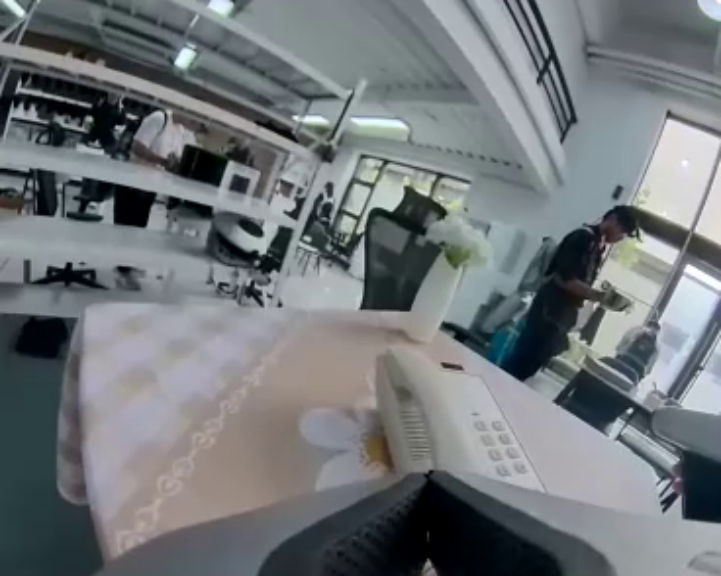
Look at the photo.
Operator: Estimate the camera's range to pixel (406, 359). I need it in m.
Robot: 0.297 meters
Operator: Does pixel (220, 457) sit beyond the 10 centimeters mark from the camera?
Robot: yes
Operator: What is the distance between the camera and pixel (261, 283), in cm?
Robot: 182.9 centimeters
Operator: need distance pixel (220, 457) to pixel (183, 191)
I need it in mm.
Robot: 1623 millimeters
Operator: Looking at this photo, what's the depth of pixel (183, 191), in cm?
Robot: 146.8 centimeters
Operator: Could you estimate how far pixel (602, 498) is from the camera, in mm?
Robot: 248 millimeters
